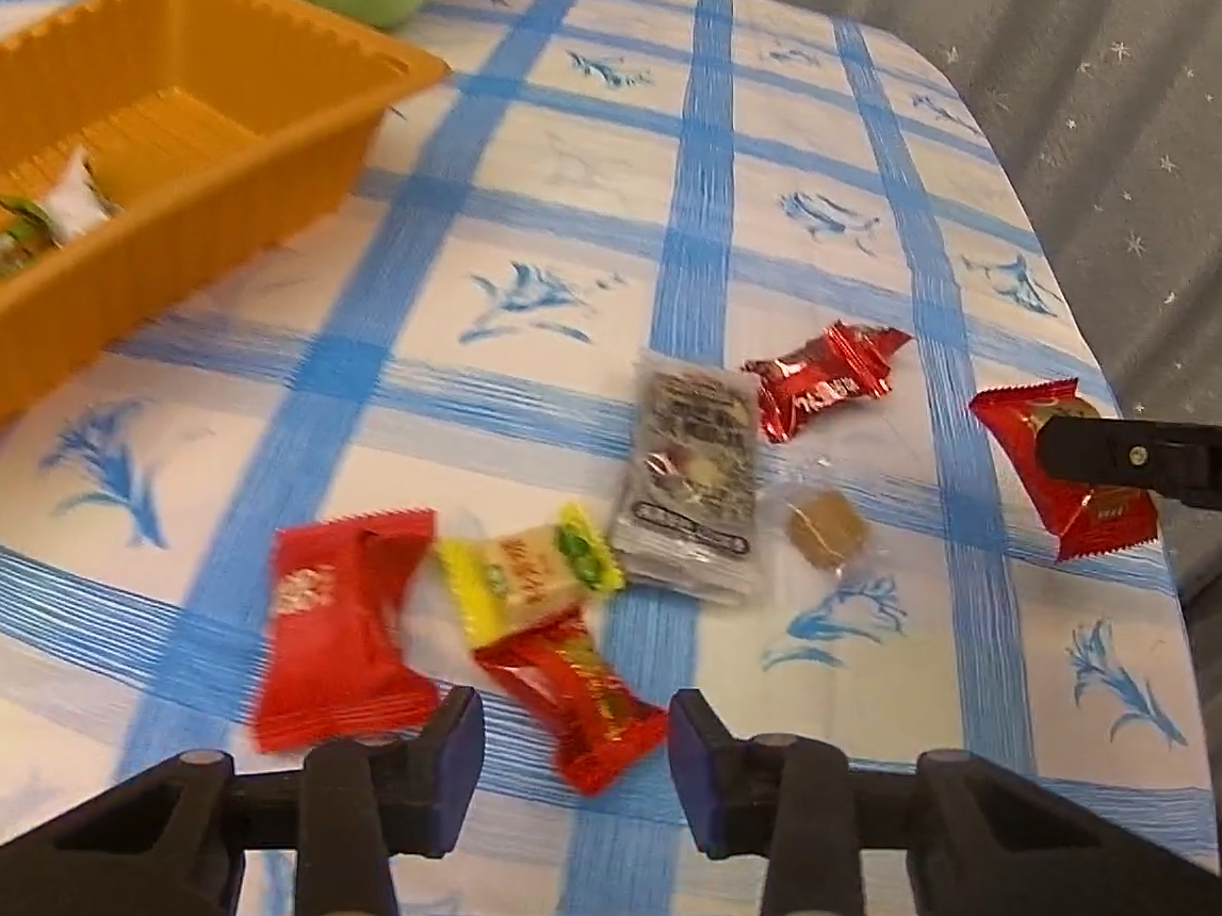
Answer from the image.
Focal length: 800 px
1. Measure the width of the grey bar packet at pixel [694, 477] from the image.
The grey bar packet at pixel [694, 477]: about 39 millimetres.
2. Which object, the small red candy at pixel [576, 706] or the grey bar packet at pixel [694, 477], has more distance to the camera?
The grey bar packet sits farther back.
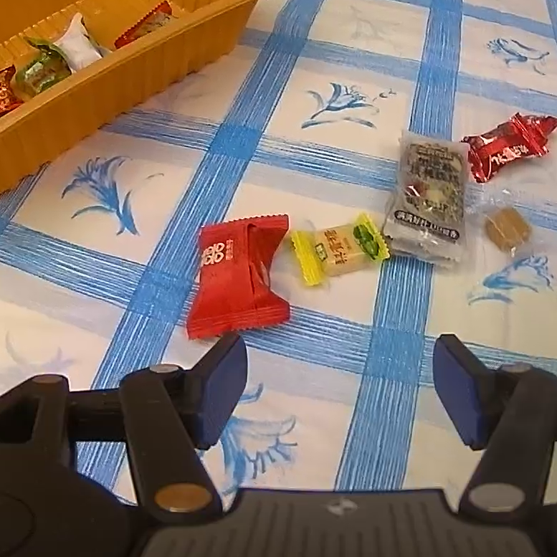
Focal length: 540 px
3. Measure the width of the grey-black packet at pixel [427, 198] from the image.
The grey-black packet at pixel [427, 198]: about 38 millimetres.
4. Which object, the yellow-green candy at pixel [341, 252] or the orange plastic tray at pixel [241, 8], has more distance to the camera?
The orange plastic tray sits farther back.
